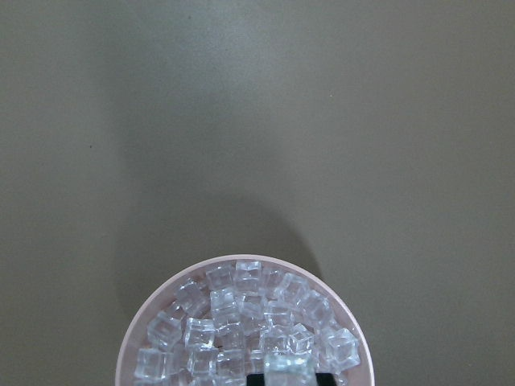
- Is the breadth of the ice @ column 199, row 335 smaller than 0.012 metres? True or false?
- false
